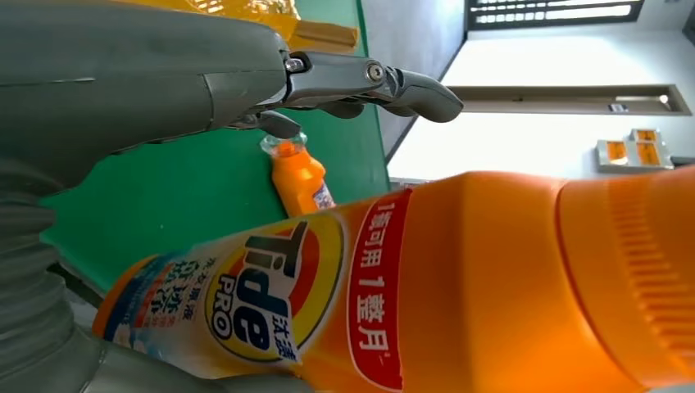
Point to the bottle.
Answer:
(461, 279)

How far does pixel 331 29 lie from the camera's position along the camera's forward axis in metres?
0.46
